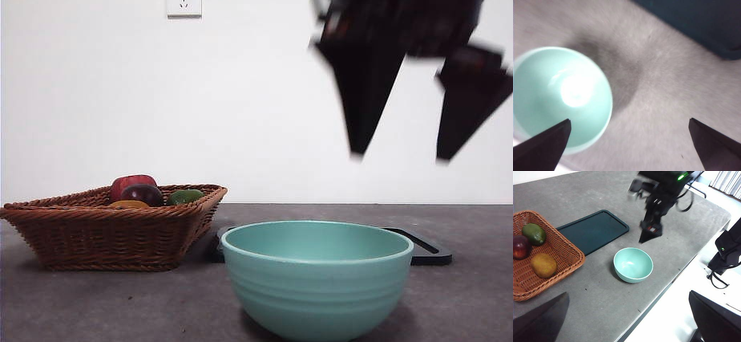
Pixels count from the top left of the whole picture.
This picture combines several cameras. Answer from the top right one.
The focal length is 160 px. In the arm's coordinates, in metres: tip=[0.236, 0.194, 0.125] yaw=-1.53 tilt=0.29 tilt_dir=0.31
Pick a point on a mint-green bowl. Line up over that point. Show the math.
Mint-green bowl: pixel (559, 99)
Where the gripper would land: (636, 99)
Offset right in the picture ≈ -0.105 m
Offset up in the picture ≈ -0.002 m
Picture right, in the arm's axes = (cos(yaw), sin(yaw)) = (cos(-1.53), sin(-1.53)) = (0.041, -0.999)
Picture up, in the arm's axes = (-sin(yaw), cos(yaw)) = (0.999, 0.041)
Move = offset right * picture right + offset up * picture up = -0.105 * (0.041, -0.999) + (-0.002) * (0.999, 0.041) = (-0.006, 0.105) m
Target = tip + move = (0.236, 0.194) + (-0.006, 0.105) = (0.230, 0.299) m
Length of the move = sqrt((-0.006)^2 + 0.105^2) = 0.105 m
Lined up to begin with (within 0.02 m)? 0.105 >= 0.02, so no
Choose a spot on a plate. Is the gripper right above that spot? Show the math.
Plate: pixel (698, 21)
Where the gripper would land: (636, 99)
Offset right in the picture ≈ 0.077 m
Offset up in the picture ≈ 0.103 m
Picture right, in the arm's axes = (cos(yaw), sin(yaw)) = (cos(-1.53), sin(-1.53)) = (0.041, -0.999)
Picture up, in the arm's axes = (-sin(yaw), cos(yaw)) = (0.999, 0.041)
Move = offset right * picture right + offset up * picture up = 0.077 * (0.041, -0.999) + 0.103 * (0.999, 0.041) = (0.106, -0.073) m
Target = tip + move = (0.236, 0.194) + (0.106, -0.073) = (0.342, 0.121) m
Length of the move = sqrt(0.106^2 + (-0.073)^2) = 0.129 m
Lined up (within 0.02 m)? 0.129 >= 0.02, so no
